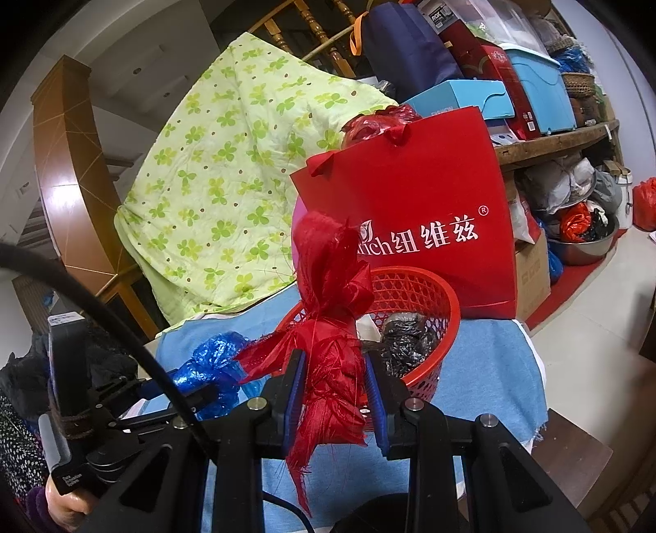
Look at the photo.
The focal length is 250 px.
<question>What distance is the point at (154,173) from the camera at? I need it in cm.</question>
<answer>94.9 cm</answer>
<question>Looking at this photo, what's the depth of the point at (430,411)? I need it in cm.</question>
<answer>6.9 cm</answer>
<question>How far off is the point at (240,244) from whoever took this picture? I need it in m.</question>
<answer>1.093 m</answer>
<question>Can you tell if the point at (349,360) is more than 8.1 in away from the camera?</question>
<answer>no</answer>
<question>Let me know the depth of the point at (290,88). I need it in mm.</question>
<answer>719 mm</answer>
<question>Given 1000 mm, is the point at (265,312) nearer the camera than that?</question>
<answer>yes</answer>
